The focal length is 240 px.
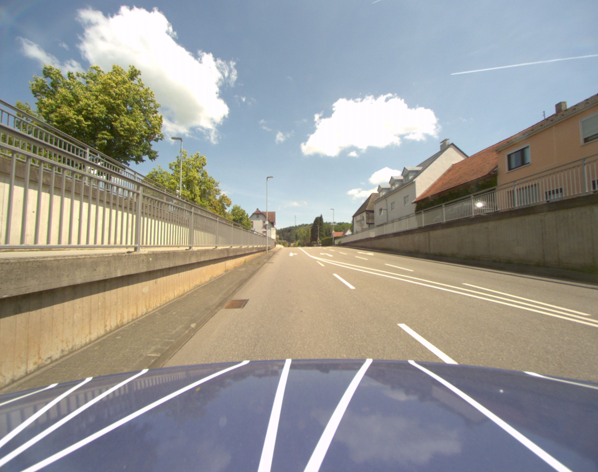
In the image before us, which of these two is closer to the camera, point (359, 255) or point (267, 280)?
point (267, 280)

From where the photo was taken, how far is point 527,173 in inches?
699

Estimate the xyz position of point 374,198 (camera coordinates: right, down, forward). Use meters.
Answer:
(15.77, -7.83, 51.66)

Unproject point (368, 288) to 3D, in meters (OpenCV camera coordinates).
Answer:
(2.21, 1.70, 7.82)

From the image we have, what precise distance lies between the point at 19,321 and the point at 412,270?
494 inches

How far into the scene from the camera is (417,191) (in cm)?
3145

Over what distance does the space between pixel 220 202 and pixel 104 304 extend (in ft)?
113

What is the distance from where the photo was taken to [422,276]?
976 cm

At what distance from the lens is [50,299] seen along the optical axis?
249 centimetres

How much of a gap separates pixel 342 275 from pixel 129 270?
8394mm

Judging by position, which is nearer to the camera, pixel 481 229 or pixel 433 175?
pixel 481 229

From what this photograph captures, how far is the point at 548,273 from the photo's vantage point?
30.1 ft

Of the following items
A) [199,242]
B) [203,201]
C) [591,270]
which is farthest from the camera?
[203,201]

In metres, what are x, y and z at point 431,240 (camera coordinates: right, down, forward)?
(9.17, 0.36, 17.05)

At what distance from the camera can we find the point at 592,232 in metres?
8.21

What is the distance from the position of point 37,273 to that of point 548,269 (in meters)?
14.3

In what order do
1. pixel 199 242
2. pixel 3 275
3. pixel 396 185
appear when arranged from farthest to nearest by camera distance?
pixel 396 185
pixel 199 242
pixel 3 275

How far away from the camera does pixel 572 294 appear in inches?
258

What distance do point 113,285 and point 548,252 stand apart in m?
13.7

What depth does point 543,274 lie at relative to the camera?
9.08 metres

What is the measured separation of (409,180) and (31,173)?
35.7m

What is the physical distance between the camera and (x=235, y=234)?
39.7 feet
